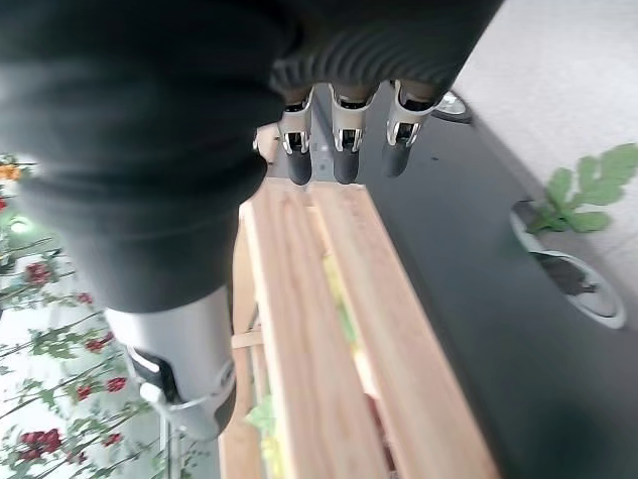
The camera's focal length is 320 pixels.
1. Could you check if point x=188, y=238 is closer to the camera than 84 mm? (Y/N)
Y
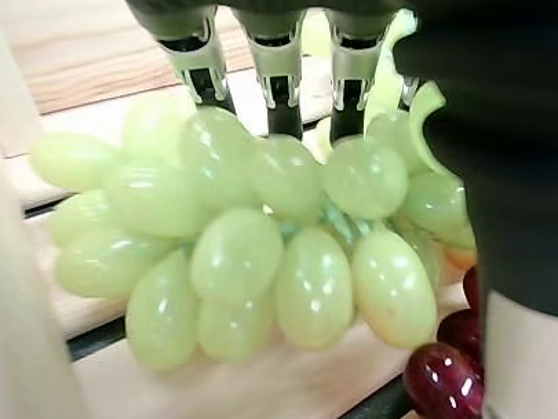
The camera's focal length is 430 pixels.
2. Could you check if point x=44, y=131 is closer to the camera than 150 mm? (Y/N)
N
